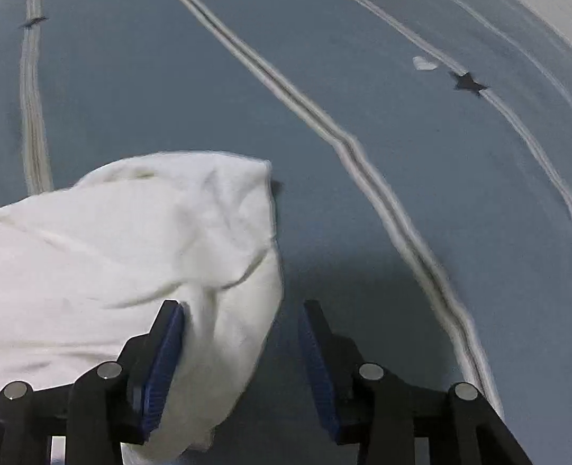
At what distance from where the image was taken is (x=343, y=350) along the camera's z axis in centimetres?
9.0

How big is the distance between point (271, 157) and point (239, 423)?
14.4 centimetres

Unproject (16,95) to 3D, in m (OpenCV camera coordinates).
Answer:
(-0.238, -0.125, 0.202)

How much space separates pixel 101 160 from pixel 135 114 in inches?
1.65

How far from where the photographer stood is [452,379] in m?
0.144

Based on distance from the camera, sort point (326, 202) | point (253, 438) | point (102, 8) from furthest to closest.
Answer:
point (102, 8) > point (326, 202) > point (253, 438)

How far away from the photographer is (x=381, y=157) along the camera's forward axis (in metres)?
0.195

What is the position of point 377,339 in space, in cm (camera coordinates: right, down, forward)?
(4.5, 5.2, 15.1)

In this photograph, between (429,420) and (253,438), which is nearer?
(429,420)

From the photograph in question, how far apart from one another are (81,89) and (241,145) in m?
0.147

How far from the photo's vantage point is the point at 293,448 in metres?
0.128

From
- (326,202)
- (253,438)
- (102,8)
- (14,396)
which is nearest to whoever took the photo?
(14,396)

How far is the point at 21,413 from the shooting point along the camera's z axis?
0.049 metres

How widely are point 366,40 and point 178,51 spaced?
16.3cm

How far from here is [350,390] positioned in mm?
76

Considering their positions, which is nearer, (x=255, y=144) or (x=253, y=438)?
(x=253, y=438)

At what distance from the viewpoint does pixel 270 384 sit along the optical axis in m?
0.140

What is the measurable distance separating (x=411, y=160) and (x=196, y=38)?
0.647 ft

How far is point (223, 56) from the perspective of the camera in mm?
226

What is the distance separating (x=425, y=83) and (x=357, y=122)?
0.276ft

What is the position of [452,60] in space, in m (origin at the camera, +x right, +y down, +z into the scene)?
(0.161, -0.156, 0.248)

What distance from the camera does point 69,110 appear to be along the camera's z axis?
7.73 inches
